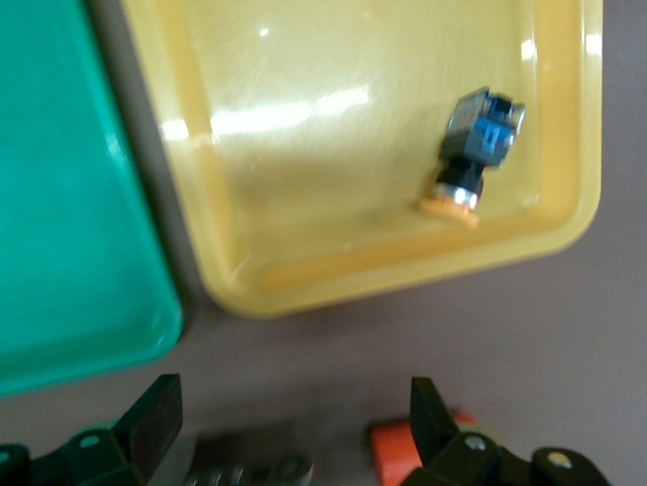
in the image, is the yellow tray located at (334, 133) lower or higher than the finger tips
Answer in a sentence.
In the image, the yellow tray located at (334, 133) appears higher than the finger tips.

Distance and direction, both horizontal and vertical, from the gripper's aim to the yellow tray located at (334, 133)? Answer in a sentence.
Translate 2 cm to the right and 12 cm up.

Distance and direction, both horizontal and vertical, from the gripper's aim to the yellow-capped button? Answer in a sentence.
Translate 10 cm to the right and 11 cm up.

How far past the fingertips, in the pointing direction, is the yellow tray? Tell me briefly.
About 11 cm.

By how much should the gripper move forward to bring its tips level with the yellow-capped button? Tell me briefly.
Approx. 8 cm.

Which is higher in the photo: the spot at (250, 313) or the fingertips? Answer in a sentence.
The spot at (250, 313) is higher in the photo.

